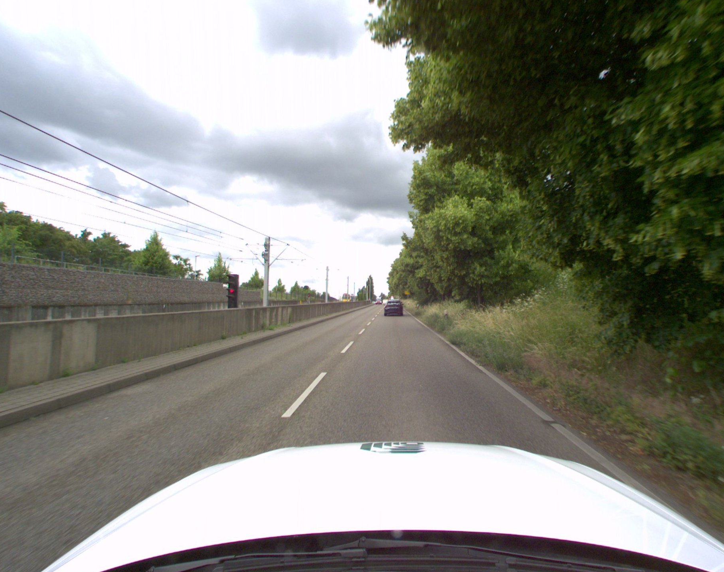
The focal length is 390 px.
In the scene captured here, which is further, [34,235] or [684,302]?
[34,235]

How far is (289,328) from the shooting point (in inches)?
769

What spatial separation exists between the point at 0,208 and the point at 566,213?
194 feet

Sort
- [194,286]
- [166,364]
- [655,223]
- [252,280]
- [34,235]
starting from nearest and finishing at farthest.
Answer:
[655,223], [166,364], [194,286], [34,235], [252,280]

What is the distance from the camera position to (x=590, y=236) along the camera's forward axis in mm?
4688

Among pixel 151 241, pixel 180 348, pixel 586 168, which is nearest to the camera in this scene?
pixel 586 168

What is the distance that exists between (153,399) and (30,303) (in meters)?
15.3

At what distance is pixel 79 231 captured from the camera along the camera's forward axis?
66.7 meters

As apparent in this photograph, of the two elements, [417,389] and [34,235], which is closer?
[417,389]

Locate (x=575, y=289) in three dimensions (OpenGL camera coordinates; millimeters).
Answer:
(3942, -64, -6831)

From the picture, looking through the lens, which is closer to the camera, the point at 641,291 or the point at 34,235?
the point at 641,291

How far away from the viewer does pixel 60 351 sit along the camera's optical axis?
7.15 metres

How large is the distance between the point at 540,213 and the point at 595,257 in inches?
64.2

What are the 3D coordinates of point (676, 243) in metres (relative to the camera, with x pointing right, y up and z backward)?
(2.88, 0.38, -3.35)

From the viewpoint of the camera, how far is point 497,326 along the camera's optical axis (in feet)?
34.4

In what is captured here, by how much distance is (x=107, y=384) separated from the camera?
6.94 m

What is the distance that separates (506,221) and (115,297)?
68.9 feet

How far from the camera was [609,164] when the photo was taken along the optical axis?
398cm

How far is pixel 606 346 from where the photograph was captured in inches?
236

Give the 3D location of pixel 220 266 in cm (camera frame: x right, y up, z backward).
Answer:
(-1890, 251, -5389)

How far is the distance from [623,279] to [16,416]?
27.7ft

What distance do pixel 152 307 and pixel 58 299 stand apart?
605 cm

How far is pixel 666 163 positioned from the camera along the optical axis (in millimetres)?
3285
